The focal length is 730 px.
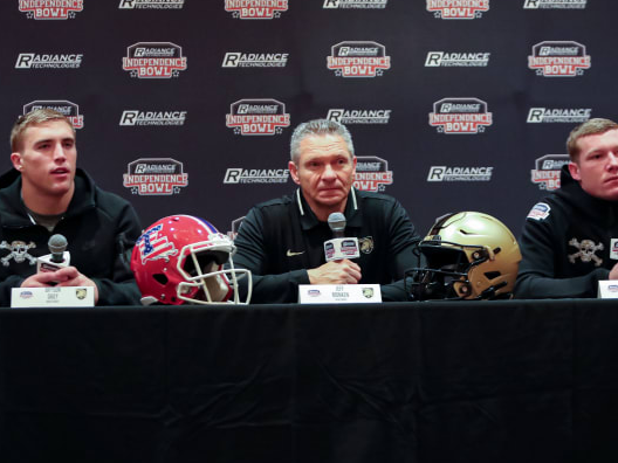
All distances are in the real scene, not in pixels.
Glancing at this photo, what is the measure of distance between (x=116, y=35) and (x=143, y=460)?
3885mm

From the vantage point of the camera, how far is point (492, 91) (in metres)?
5.10

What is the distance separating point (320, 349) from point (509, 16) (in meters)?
3.96

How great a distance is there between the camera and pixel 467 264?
2.68 metres

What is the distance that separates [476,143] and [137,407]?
376 centimetres

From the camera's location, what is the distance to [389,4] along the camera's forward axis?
5141mm

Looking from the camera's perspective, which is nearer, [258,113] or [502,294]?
[502,294]

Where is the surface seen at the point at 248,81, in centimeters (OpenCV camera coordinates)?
(-42, -105, 509)

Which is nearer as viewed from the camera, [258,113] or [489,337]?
[489,337]

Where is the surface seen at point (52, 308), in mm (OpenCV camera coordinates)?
(-663, 198, 1906)

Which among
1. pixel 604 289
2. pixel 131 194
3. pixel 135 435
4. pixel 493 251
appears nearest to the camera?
pixel 135 435

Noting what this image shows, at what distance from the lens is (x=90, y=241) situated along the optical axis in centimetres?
301

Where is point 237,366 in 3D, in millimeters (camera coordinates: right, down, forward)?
(-184, 345, 1878)

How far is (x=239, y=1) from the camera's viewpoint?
5113 millimetres

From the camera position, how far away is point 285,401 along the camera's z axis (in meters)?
1.87

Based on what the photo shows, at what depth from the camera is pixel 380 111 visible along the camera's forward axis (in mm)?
5110

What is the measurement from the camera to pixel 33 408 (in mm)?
1868

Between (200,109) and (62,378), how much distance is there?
3436mm

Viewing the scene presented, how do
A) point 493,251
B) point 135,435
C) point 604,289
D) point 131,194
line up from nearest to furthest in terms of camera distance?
1. point 135,435
2. point 604,289
3. point 493,251
4. point 131,194

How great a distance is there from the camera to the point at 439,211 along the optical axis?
5101mm

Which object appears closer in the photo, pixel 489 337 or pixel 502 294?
pixel 489 337

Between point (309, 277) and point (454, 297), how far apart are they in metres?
0.55

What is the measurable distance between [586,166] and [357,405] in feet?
5.95
